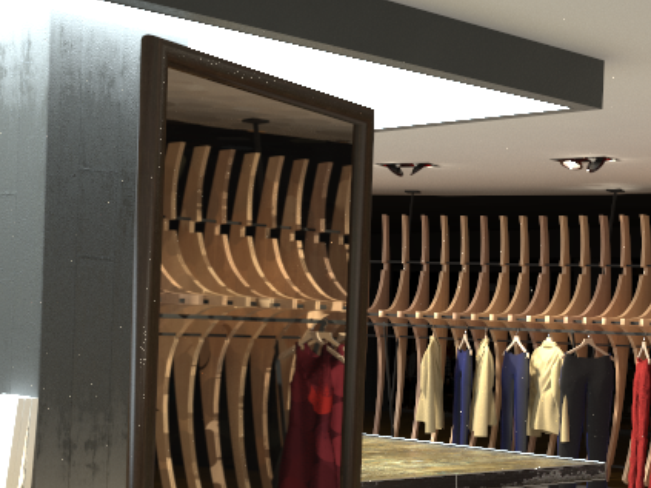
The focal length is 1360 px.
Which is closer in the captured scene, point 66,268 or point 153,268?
point 153,268

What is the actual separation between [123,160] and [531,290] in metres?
15.9

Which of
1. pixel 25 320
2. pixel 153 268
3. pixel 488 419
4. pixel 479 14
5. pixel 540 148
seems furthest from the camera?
pixel 488 419

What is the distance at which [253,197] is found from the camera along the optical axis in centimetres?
261

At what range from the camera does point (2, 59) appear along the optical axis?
211 inches

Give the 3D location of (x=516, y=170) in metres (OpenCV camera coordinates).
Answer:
(1.62, -0.62, 11.63)

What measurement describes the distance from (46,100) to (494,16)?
2.02 meters

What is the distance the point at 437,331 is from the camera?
13.2 metres

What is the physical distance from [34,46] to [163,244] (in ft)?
9.93

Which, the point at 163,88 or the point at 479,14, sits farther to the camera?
the point at 479,14

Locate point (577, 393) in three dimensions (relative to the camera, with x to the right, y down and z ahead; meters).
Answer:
(2.22, 1.31, 11.87)

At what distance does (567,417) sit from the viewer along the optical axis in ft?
38.8

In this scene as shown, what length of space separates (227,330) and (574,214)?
15.1 metres

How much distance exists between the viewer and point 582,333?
39.4ft

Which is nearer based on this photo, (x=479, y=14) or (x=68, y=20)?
(x=68, y=20)

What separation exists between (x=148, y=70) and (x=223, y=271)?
0.41 m

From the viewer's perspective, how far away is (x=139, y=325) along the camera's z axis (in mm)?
2305

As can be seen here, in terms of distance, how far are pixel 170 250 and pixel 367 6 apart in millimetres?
3492

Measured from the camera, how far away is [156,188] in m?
2.32

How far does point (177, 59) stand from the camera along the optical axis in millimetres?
2374

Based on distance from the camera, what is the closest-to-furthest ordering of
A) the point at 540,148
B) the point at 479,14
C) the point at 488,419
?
the point at 479,14 → the point at 540,148 → the point at 488,419

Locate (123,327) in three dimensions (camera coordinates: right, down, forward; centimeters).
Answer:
(-78, 32, 531)

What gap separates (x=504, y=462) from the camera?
688 centimetres
